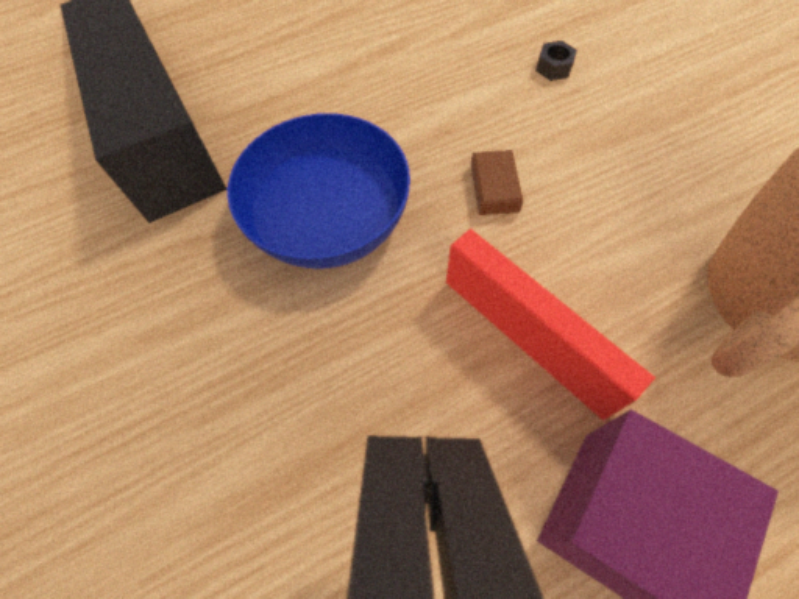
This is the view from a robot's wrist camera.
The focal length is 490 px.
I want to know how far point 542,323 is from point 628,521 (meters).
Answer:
0.069
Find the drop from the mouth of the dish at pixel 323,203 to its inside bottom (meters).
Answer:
0.018
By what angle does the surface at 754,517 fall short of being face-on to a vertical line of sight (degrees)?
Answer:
0
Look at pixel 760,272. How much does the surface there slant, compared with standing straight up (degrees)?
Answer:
5
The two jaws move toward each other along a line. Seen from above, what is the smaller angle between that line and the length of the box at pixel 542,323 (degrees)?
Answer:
45
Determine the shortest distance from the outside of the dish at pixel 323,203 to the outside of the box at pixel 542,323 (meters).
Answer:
0.029
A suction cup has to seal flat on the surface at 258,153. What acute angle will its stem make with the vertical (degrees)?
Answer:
78
